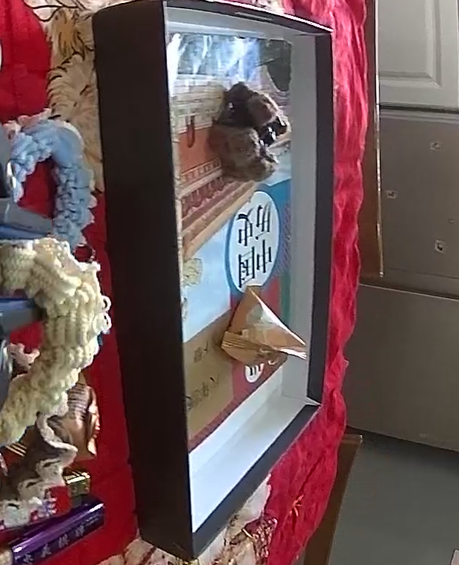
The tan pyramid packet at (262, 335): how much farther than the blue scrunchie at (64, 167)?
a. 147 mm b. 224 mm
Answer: a. 147 mm
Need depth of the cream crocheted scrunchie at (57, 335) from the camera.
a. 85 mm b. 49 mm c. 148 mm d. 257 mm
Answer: c. 148 mm
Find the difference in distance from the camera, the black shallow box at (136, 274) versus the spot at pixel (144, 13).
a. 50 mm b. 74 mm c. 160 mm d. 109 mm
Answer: a. 50 mm
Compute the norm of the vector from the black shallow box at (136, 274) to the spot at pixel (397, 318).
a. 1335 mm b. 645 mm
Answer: a. 1335 mm
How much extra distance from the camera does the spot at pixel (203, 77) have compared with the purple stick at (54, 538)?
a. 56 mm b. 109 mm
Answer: a. 56 mm
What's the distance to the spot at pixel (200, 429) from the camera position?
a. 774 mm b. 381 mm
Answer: b. 381 mm
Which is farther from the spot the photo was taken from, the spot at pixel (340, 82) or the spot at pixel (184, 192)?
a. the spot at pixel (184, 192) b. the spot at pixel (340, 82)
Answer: b. the spot at pixel (340, 82)
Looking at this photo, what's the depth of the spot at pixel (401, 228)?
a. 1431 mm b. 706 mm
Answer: a. 1431 mm
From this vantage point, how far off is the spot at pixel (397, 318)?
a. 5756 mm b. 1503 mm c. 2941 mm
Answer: b. 1503 mm
